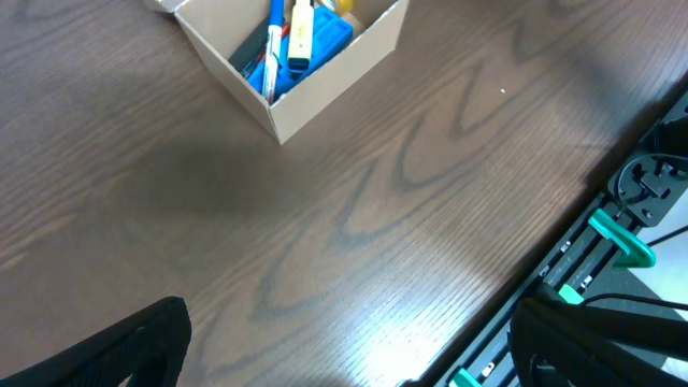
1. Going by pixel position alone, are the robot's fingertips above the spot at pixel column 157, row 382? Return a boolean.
true
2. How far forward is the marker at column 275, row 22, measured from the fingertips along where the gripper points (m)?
approx. 0.362 m
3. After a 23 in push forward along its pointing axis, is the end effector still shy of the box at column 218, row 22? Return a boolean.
false
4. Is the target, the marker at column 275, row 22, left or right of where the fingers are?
left
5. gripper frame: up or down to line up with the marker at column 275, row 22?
up
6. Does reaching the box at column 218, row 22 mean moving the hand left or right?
left
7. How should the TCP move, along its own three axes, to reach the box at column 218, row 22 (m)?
0.139 m left, then 0.074 m up, then 0.349 m forward
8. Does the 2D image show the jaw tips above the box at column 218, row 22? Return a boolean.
false
